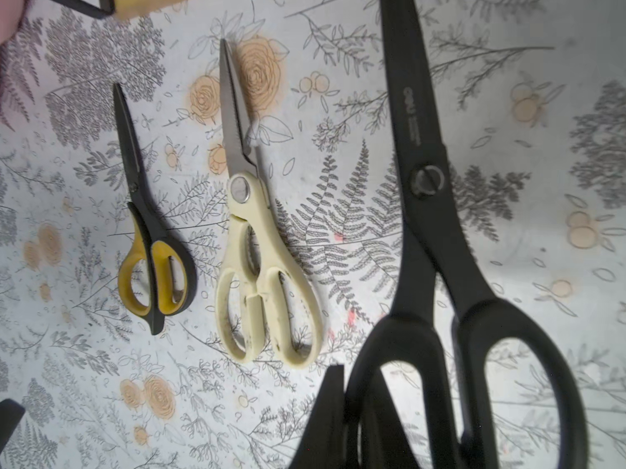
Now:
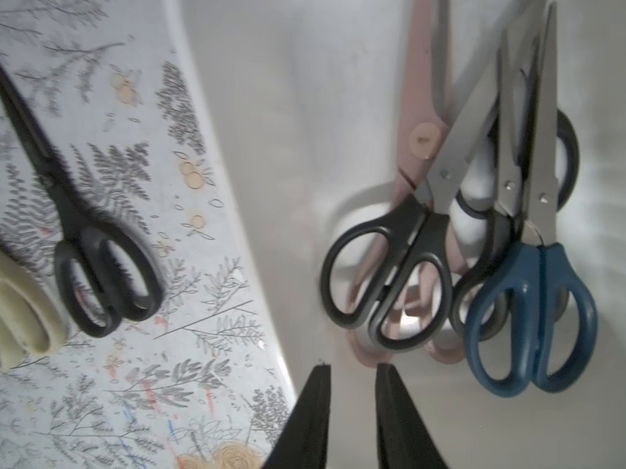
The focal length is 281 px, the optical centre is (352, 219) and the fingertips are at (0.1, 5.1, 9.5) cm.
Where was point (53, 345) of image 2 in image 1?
[309, 360]
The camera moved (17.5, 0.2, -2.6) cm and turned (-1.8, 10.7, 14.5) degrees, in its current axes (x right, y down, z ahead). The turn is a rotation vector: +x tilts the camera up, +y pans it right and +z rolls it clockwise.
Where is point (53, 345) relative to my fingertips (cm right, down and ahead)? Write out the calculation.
Same point in image 1: (309, 360)
Lens distortion: small
Corrected for the turn = (309, 360) rotated by (1.8, -10.7, -14.5) degrees = (292, 367)
Disparity in x = 292 - 53 = 239 px
Pixels from centre = 292 - 352 = -60 px
Depth = (focal length * move right - pixels from centre * move ahead) / disparity = (281 * 17.5 - (-60) * (-2.6)) / 239 = (4917.5 - 156) / 239 = 4761.5 / 239 = 19.9 cm
Right of the camera: about -21.2 cm
Down from the camera: about 8.3 cm
From the fingertips = (right, down, depth) - fingertips = (-21.2, 8.3, 19.9) - (0.1, 5.1, 9.5) = (-21.3, 3.2, 10.4) cm
Would the fingertips close on that exact spot? no
